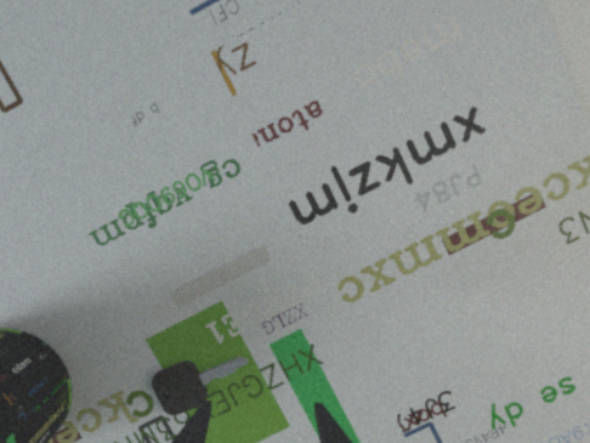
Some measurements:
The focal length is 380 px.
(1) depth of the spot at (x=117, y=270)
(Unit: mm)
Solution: 185 mm.
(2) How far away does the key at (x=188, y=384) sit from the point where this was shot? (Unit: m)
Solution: 0.190 m.
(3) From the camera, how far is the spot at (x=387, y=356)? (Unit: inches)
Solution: 8.0 in.
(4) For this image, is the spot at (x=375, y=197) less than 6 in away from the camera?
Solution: No.
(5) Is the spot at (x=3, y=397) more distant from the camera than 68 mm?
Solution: Yes.
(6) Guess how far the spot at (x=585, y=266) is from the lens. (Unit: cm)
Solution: 21.0 cm.
